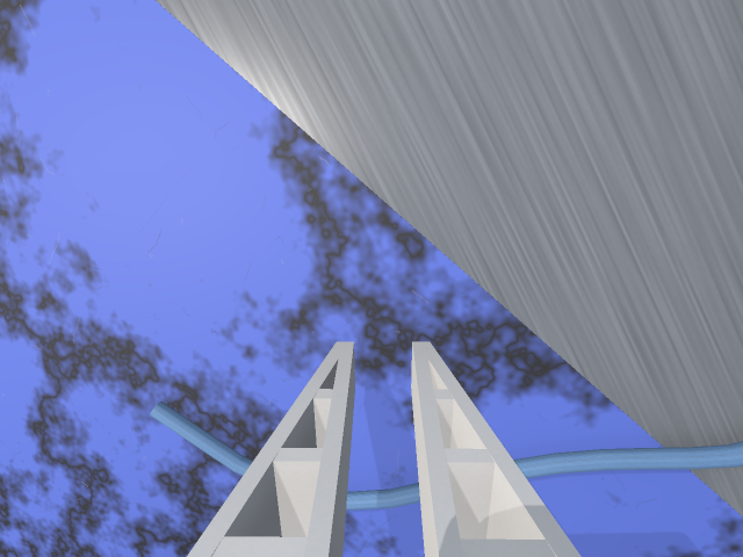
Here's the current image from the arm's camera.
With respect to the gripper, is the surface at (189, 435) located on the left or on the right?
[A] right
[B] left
B
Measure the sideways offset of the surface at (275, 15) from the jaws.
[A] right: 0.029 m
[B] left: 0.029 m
B
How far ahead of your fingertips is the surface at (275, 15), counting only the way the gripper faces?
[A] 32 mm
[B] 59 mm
A
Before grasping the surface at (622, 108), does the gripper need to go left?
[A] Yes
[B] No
B
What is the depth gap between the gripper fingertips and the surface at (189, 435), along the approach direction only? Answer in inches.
0.7 in.
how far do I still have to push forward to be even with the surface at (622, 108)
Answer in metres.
0.010 m.
